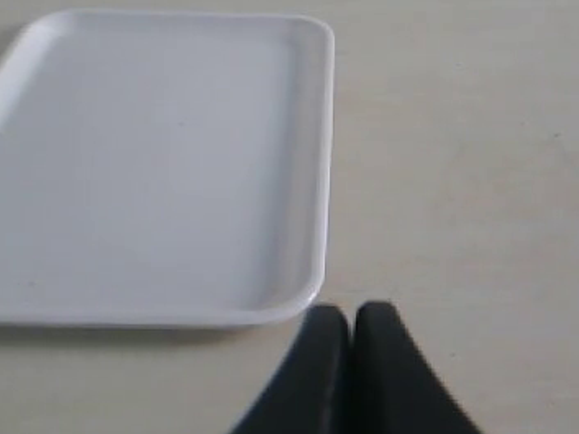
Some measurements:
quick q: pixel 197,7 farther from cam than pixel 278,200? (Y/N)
Y

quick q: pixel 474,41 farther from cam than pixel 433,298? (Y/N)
Y

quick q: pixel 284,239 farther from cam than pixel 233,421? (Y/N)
Y

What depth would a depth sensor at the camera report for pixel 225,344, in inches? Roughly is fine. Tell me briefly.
It's 13 inches away.

